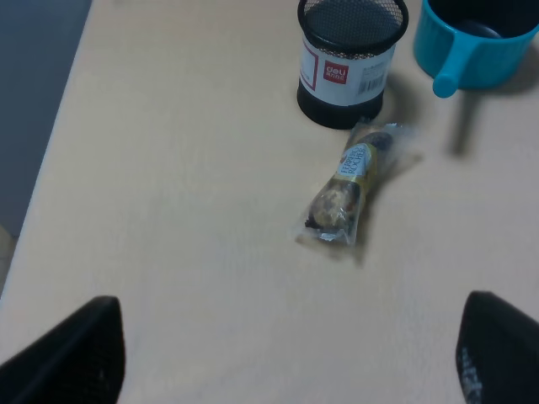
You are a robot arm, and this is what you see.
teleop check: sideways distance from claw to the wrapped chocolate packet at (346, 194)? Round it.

Just about 0.05 m right.

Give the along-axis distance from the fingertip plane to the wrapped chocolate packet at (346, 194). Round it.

The wrapped chocolate packet at (346, 194): 0.26 m.

